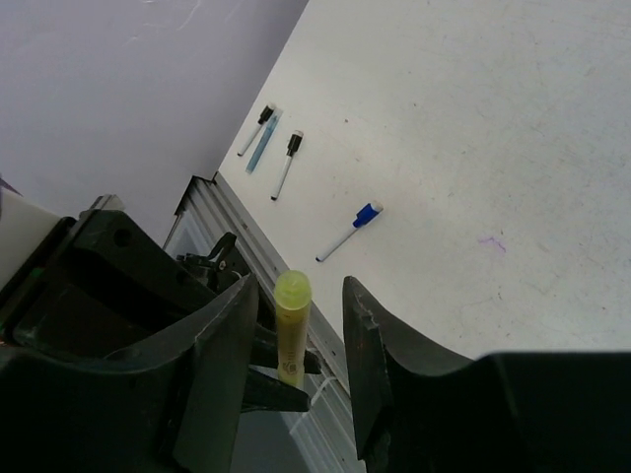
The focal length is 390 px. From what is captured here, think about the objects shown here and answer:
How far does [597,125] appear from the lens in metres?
0.31

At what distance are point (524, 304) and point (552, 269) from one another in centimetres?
3.7

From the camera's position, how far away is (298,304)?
4.85 inches

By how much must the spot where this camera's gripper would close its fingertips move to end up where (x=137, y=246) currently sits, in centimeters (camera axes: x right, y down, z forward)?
(-6.9, -1.5, 1.3)

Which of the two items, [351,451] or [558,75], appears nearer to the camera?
[558,75]

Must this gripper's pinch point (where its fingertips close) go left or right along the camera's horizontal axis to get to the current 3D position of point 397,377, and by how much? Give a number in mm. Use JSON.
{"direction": "right", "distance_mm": 18}

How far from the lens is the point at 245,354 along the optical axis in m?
0.12

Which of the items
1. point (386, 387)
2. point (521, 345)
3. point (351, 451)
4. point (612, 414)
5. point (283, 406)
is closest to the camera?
point (612, 414)

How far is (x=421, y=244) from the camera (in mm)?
403

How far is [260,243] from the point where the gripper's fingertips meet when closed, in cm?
46.1

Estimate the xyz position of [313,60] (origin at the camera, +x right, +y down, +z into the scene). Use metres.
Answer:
(-0.004, -0.288, 0.609)

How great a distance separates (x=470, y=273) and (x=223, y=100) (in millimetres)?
583

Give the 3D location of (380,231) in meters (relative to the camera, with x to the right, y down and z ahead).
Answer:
(0.074, -0.013, 0.444)

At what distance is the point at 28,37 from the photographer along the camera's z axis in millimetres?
552

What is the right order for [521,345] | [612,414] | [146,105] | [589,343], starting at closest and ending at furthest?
[612,414]
[589,343]
[521,345]
[146,105]

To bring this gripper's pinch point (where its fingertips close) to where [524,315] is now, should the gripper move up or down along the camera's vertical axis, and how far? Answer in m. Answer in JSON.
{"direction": "down", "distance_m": 0.045}

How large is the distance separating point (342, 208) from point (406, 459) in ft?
1.44

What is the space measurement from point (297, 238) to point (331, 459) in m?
0.28

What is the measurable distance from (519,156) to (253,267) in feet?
1.29

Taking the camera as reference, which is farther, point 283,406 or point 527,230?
point 527,230

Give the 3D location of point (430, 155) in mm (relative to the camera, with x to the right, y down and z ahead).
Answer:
(124, -95, 418)

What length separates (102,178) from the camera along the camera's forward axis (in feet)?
2.33

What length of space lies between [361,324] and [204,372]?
0.04 metres

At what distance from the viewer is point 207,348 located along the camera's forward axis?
8.2cm

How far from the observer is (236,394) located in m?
0.11

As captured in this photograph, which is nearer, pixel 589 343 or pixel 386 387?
pixel 386 387

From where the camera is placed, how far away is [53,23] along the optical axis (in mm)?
556
